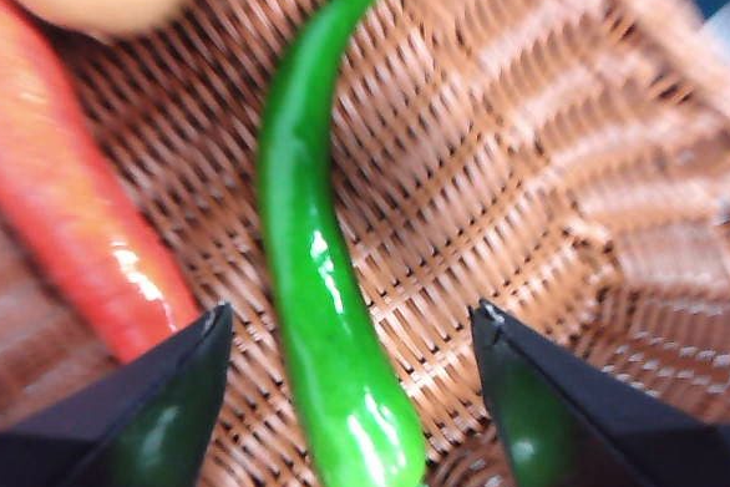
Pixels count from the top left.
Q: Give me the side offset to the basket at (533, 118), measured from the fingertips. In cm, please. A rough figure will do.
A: Right by 5 centimetres
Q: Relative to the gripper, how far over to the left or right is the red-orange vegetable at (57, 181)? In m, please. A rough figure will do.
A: Left by 0.08 metres
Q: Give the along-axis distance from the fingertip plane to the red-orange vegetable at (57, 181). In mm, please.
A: 25 millimetres
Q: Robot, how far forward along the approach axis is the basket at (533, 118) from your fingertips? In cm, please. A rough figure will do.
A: 6 centimetres
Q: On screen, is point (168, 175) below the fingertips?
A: No
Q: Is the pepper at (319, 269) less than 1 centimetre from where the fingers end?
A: No
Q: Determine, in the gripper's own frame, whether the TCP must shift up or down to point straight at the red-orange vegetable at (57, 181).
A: Up
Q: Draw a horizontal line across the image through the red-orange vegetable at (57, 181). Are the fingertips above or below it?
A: Below
